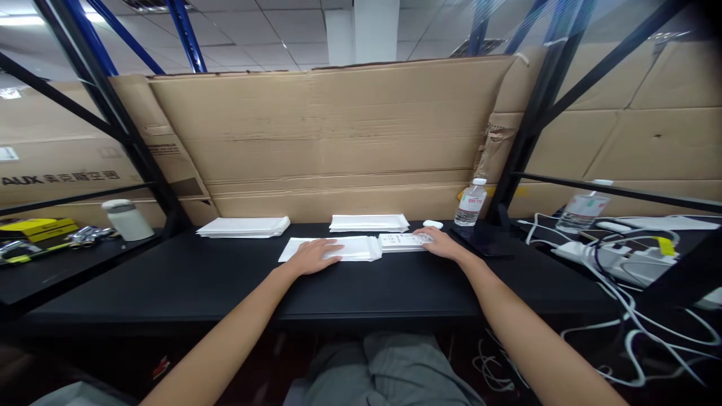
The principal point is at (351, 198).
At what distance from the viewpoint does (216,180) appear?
59.1 centimetres

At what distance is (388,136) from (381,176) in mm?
160

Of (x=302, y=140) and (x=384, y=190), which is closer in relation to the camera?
(x=302, y=140)

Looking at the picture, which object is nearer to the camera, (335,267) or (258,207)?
(335,267)

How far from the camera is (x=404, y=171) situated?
22.92 inches

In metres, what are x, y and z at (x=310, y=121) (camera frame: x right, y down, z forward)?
(-0.119, -0.295, 0.503)

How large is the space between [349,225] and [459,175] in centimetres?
43.5

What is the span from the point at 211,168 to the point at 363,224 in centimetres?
55.2

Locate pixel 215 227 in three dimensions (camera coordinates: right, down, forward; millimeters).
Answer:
(-447, 123, 569)

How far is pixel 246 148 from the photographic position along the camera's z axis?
0.537 meters

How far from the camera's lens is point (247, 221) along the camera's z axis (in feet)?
1.926

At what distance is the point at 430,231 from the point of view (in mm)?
456

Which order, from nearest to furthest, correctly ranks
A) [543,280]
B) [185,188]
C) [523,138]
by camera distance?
1. [543,280]
2. [523,138]
3. [185,188]

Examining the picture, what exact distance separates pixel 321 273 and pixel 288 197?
364 millimetres

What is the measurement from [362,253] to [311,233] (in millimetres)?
193

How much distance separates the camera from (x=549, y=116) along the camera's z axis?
1.485ft

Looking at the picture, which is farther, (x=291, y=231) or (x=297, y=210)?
(x=297, y=210)

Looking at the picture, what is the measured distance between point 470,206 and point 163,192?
100.7 cm

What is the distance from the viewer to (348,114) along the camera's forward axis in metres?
0.496

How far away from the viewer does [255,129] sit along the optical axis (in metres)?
0.506

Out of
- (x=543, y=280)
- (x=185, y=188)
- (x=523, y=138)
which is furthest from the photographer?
(x=185, y=188)

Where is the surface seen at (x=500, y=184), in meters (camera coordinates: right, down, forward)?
(0.500, -0.063, 0.581)

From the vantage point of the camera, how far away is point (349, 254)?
44.0 centimetres
